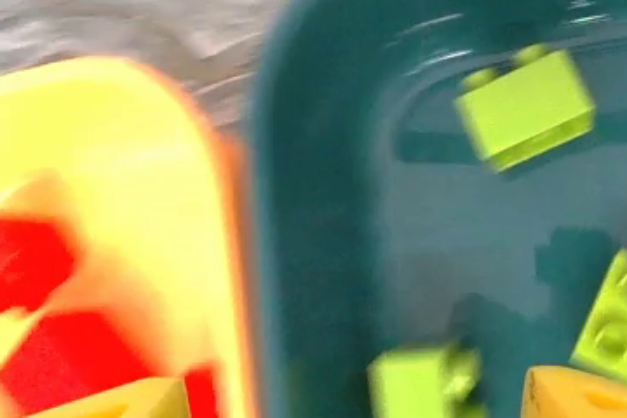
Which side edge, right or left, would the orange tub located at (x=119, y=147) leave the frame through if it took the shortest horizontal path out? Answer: left
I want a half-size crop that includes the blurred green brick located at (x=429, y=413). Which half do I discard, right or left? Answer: left
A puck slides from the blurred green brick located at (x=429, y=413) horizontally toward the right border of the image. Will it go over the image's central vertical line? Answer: no
